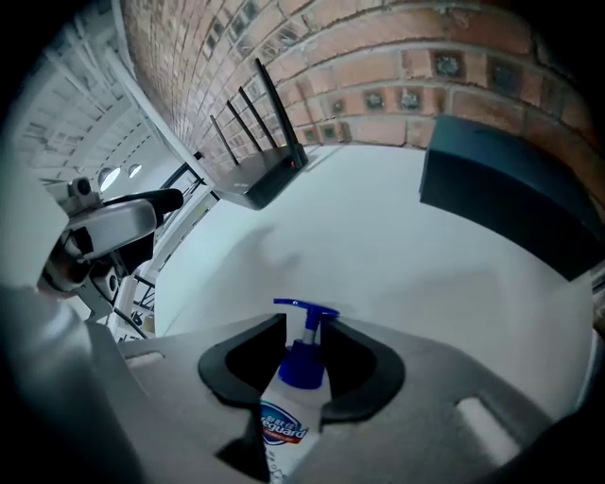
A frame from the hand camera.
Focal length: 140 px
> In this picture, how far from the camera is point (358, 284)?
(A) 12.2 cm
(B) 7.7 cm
(A) 12.2 cm
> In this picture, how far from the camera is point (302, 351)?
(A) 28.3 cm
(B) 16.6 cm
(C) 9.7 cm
(C) 9.7 cm
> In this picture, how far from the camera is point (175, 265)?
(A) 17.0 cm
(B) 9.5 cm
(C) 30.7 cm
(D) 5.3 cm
(C) 30.7 cm
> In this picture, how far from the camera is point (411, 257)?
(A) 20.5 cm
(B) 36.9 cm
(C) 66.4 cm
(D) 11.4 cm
(D) 11.4 cm
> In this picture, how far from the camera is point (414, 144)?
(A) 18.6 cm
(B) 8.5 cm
(A) 18.6 cm
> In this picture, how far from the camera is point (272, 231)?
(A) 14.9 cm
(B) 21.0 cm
(B) 21.0 cm
